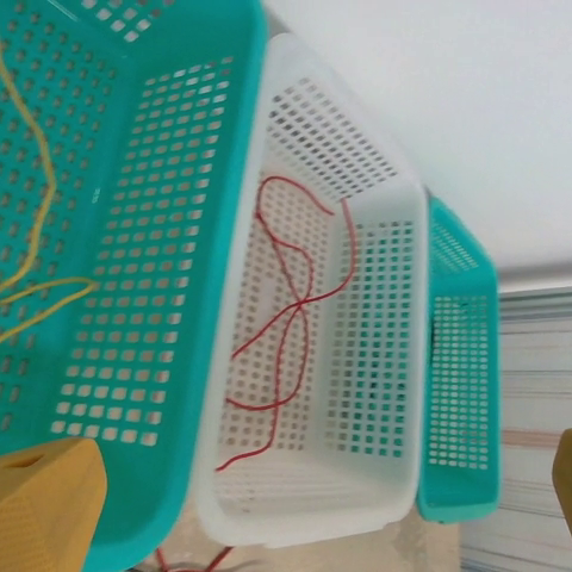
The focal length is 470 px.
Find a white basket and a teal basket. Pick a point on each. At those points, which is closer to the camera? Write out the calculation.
White basket: pixel (339, 473), depth: about 43.7 cm
Teal basket: pixel (460, 482), depth: about 62.8 cm
Compare the depths: 43.7 < 62.8
Closer: white basket
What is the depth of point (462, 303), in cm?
72.5
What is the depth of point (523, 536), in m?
0.78
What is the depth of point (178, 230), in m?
0.28
